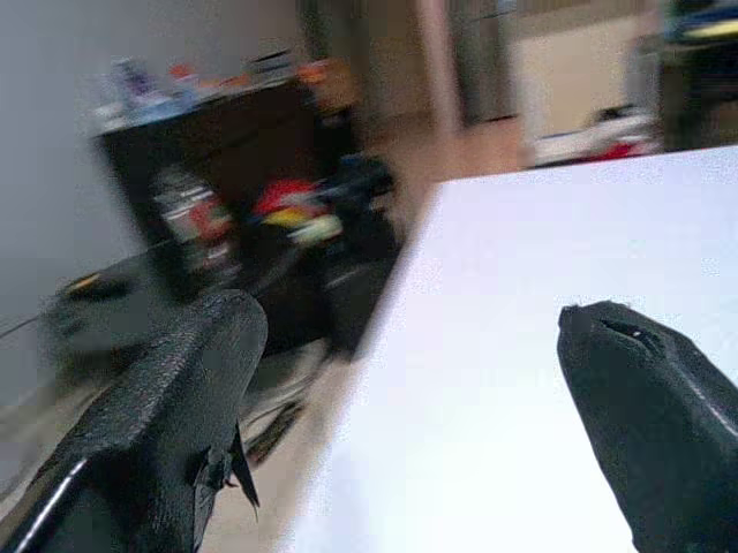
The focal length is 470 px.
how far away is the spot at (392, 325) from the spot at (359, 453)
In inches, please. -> Just about 5.5 inches.
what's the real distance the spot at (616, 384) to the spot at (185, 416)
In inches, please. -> Estimated: 2.7 inches.
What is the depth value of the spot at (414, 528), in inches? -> The depth is 8.9 inches.
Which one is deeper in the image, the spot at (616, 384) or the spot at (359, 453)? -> The spot at (359, 453), by depth.
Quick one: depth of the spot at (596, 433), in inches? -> Depth: 3.4 inches.
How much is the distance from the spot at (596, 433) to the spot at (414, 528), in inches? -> 6.6 inches
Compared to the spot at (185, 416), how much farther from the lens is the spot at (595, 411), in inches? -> Something like 0.8 inches.
